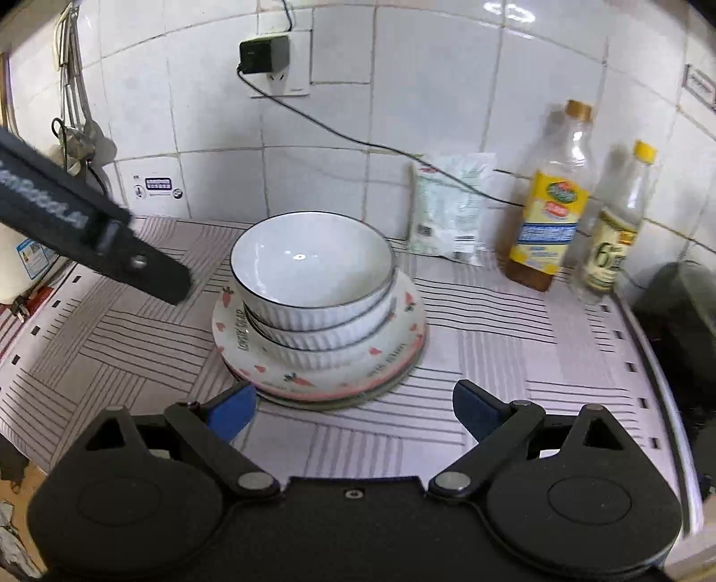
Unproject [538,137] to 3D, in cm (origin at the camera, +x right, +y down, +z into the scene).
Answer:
(23.9, -22.6, 33.8)

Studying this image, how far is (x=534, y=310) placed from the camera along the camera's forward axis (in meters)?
0.382

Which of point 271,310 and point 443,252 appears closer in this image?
point 271,310

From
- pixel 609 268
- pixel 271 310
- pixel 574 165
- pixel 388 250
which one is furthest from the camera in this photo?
pixel 609 268

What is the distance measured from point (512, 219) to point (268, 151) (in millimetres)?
359

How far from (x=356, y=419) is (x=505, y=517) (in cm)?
24.2

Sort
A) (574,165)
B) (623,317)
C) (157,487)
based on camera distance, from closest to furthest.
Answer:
(157,487) → (574,165) → (623,317)

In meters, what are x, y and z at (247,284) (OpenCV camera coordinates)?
(-0.075, -0.019, 0.227)

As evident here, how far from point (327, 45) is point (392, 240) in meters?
0.291

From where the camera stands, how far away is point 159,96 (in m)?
0.354

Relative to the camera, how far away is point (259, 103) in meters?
0.365

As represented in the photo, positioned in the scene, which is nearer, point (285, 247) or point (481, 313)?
point (285, 247)

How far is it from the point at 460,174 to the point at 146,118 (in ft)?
1.566

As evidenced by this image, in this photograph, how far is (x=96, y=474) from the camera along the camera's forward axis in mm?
47

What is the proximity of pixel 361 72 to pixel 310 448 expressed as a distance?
408 mm

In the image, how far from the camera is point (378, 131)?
0.378 m

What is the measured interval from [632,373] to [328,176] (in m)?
0.491

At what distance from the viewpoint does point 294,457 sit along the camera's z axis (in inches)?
9.87

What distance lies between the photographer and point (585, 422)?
0.071 metres

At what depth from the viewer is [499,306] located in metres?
0.382

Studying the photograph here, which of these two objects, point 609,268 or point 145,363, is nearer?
point 145,363

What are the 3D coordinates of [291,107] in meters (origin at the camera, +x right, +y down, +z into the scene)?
(-0.080, -0.265, 0.367)

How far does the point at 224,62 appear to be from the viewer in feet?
1.055
